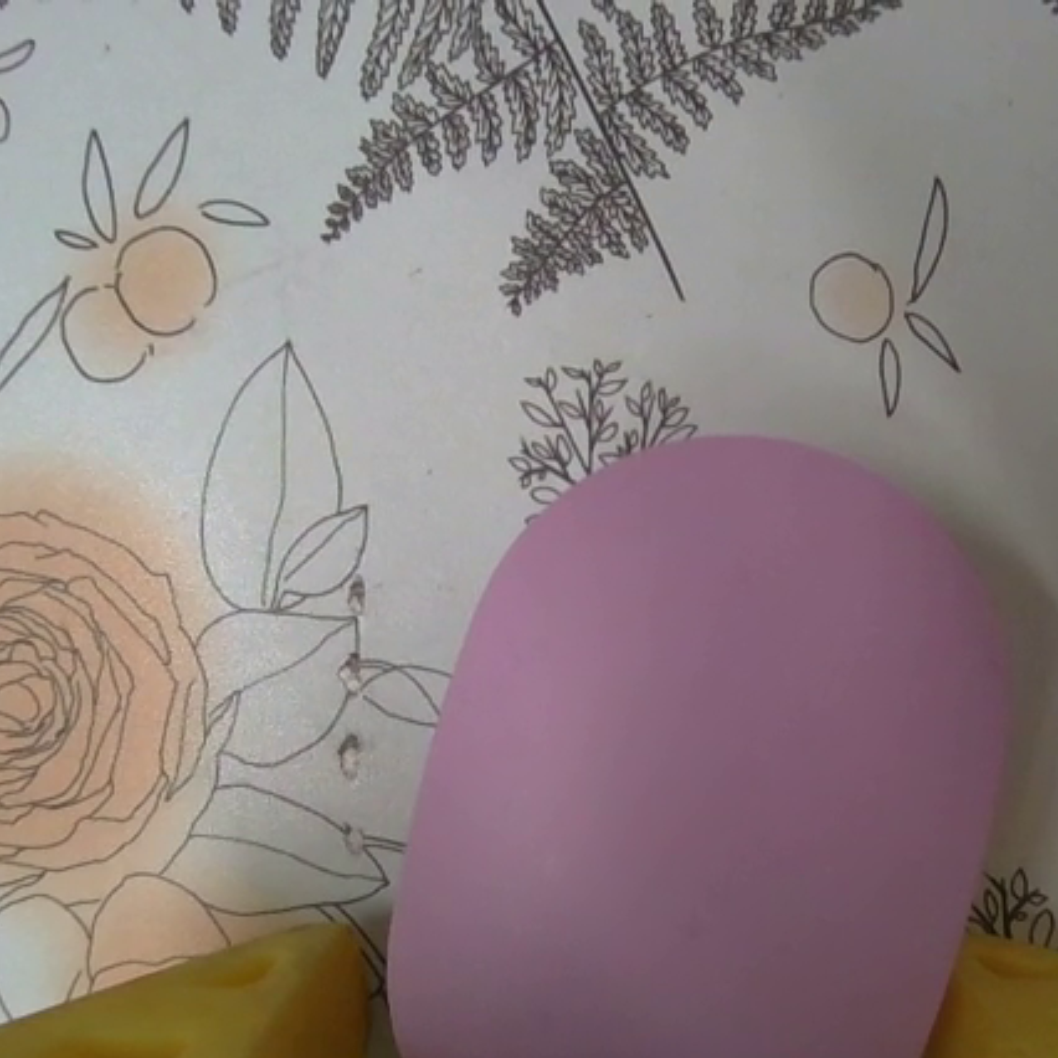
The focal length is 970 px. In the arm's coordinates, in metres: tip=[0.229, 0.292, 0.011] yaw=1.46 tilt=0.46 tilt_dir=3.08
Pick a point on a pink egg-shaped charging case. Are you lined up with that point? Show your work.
Pink egg-shaped charging case: at (701, 820)
Where the gripper would land: (630, 964)
Offset right in the picture ≈ 0.006 m
Offset up in the picture ≈ 0.018 m
Picture right, in the arm's axes = (cos(yaw), sin(yaw)) = (cos(1.46), sin(1.46)) = (0.111, 0.994)
Picture up, in the arm's axes = (-sin(yaw), cos(yaw)) = (-0.994, 0.111)
Move = offset right × picture right + offset up × picture up = 0.006 × (0.111, 0.994) + 0.018 × (-0.994, 0.111) = (-0.017, 0.008) m
Goal = tip + move = (0.229, 0.292) + (-0.017, 0.008) = (0.212, 0.300) m
Distance to move = √((-0.017)² + 0.008²) = 0.019 m
Lined up (within 0.02 m)? 0.019 < 0.02, so yes
